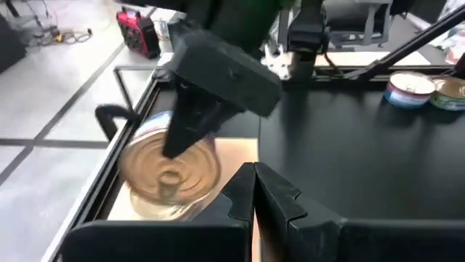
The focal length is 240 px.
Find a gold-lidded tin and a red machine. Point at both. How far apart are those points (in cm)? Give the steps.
Gold-lidded tin: at (170, 183), depth ≈ 20.5 cm
Red machine: at (136, 25), depth ≈ 237.1 cm
Gap in the image plane ≈ 147.5 cm
Depth gap = 237.1 - 20.5 = 216.6 cm
Straight-line distance = √(gap in the image plane² + depth gap²) = √(147.5² + 216.6²) = 262.1 cm
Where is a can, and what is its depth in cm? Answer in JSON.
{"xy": [410, 88], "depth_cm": 48.4}
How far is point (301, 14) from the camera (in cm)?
46.5
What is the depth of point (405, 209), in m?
0.34
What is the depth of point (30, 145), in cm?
166.2
